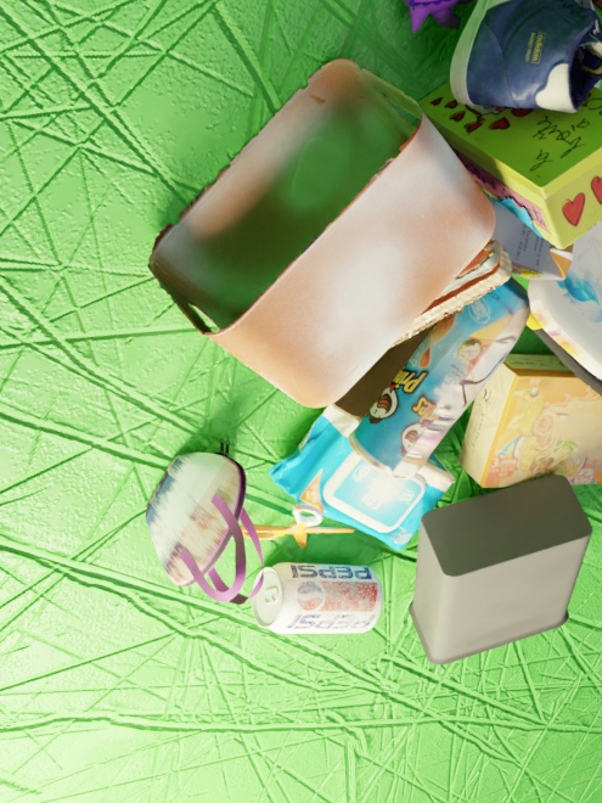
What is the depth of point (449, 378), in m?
1.07
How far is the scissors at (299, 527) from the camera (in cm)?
120.5
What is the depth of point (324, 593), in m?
1.23
